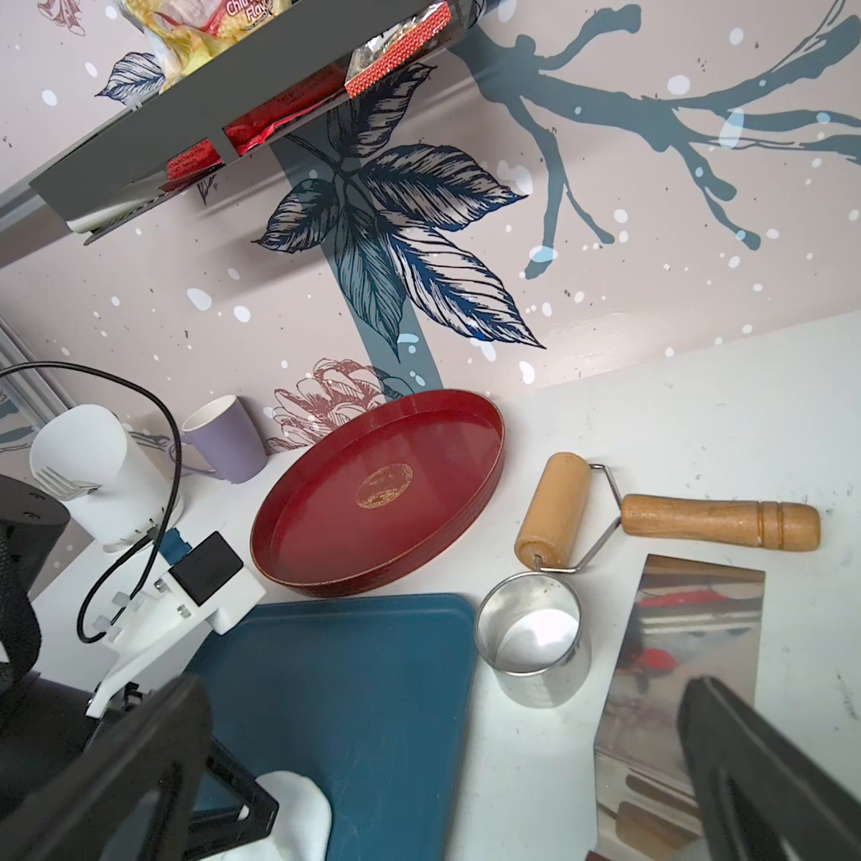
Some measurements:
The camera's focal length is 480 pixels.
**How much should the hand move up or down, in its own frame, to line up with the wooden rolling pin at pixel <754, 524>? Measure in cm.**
10 down

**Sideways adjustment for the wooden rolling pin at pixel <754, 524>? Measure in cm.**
19 to the right

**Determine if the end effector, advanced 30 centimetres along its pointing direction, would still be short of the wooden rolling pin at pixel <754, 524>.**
No

